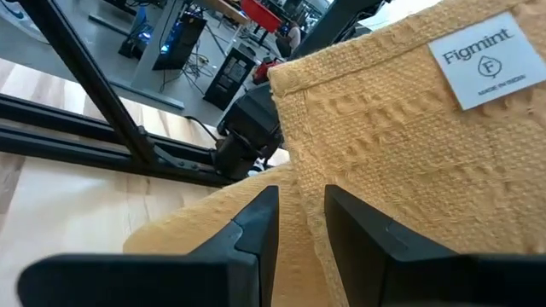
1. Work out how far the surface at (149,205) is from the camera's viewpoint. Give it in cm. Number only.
34.3
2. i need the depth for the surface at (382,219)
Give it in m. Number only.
0.075
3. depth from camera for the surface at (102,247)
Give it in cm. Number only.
27.0
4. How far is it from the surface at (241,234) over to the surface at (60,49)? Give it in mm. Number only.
270
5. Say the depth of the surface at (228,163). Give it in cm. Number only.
44.3
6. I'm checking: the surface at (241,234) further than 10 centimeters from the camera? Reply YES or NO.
NO.
